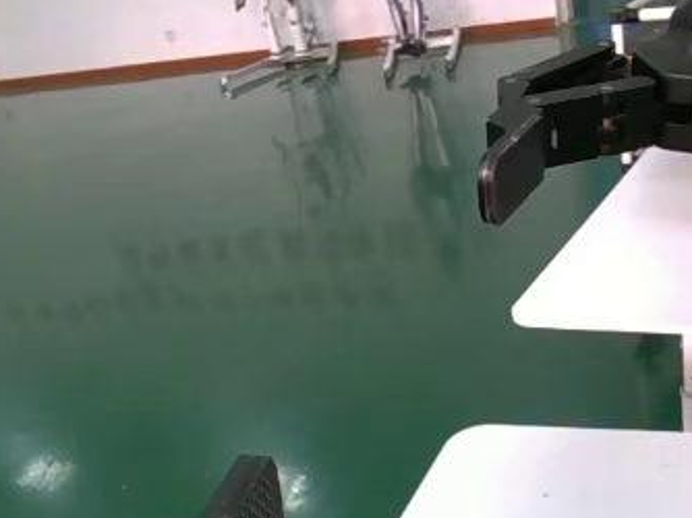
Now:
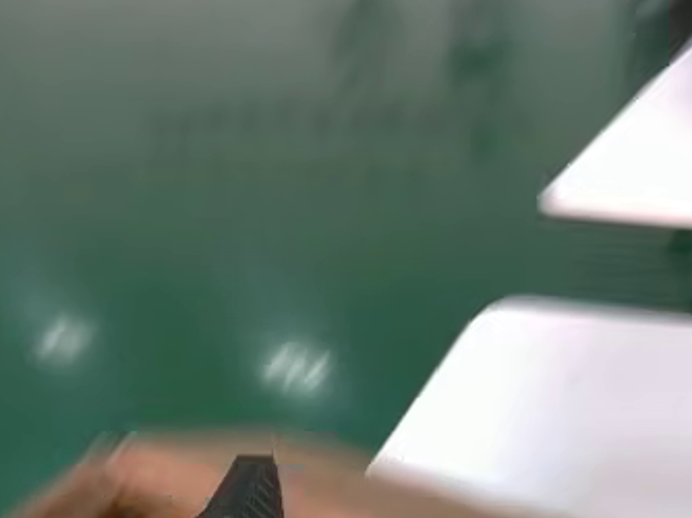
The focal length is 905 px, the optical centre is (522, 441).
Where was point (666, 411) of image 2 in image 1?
out of view
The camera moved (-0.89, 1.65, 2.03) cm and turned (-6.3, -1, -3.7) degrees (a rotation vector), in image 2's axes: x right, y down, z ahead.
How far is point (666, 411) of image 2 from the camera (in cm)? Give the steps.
Same point in image 1: out of view, so can't triangulate
Depth: about 87.1 cm
